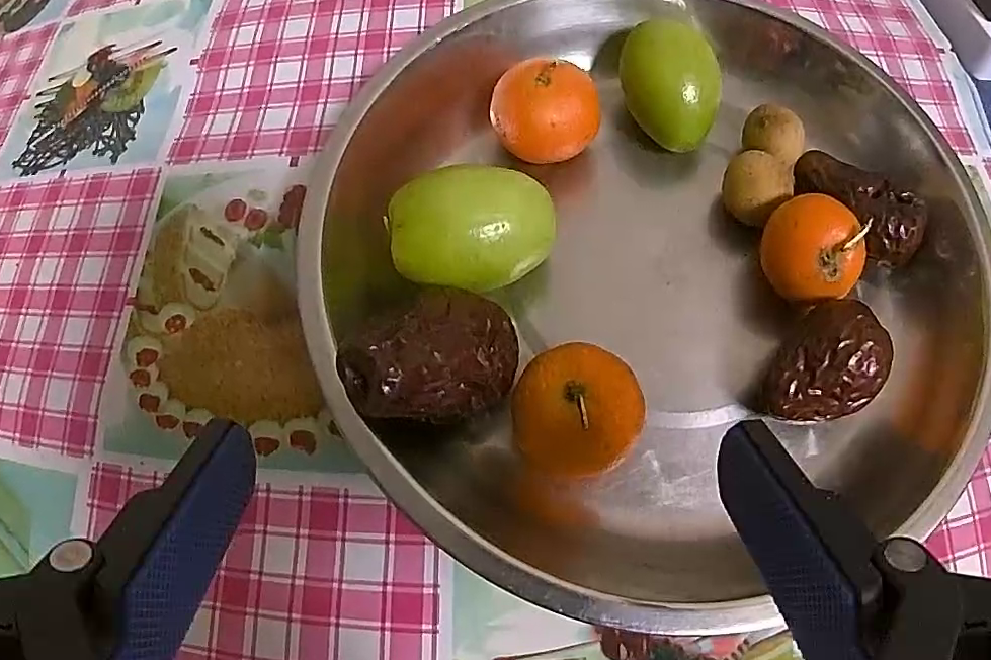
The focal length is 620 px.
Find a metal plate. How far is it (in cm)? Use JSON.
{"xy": [650, 275], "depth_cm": 20.2}
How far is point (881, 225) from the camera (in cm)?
17.5
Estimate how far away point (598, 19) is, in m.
0.235
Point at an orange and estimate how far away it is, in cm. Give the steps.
Location: (544, 101)
Opposite edges: (490, 110), (599, 110)
Span in the image = 599 - 490 = 109 px
Real span ≈ 3.8 cm
Depth = focal length * real span / span in the image = 620 * 3.8 / 109 = 21.6 cm
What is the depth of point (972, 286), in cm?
16.1
